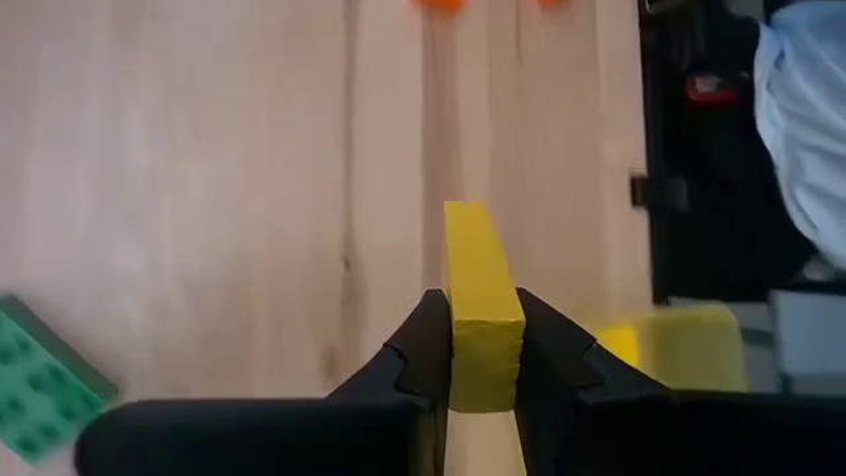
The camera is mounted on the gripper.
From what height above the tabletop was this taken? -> It's 23.4 cm up.
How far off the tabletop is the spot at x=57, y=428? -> It's 1.9 cm up.
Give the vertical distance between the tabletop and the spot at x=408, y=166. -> Its height is 0.0 cm.
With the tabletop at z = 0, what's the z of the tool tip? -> The tips are 13.5 cm up.
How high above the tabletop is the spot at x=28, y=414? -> It's 1.9 cm up.
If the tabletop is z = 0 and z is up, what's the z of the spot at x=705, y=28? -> It's 3.4 cm up.
